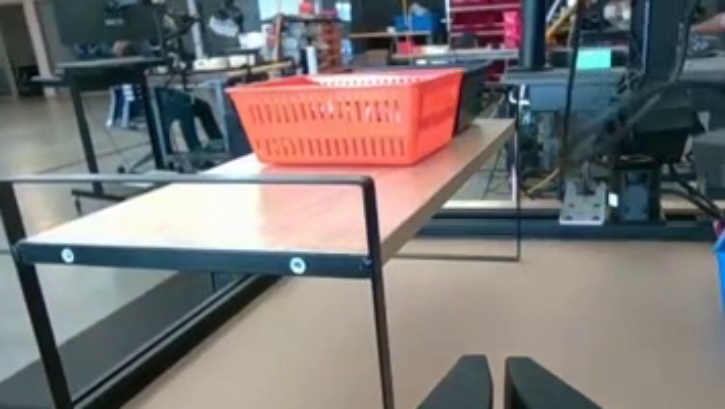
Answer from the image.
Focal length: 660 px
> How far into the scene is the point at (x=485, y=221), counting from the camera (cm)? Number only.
81.2
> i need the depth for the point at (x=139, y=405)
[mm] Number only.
495
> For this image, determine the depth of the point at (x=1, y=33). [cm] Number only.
401.6
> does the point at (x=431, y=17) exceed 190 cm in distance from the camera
Yes
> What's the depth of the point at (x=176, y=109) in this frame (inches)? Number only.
135.1
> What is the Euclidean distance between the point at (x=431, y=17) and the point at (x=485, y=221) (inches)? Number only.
110.9
